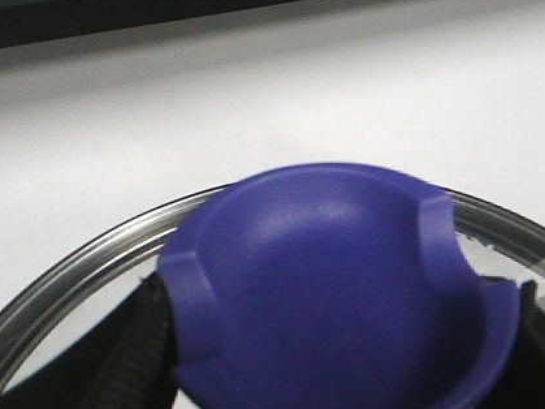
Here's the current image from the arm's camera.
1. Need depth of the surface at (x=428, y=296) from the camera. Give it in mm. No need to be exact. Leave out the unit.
116
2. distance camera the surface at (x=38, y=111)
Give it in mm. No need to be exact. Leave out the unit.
334
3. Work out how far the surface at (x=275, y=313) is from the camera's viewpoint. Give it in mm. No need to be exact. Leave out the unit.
118
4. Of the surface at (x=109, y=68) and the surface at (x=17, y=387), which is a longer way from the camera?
surface at (x=109, y=68)
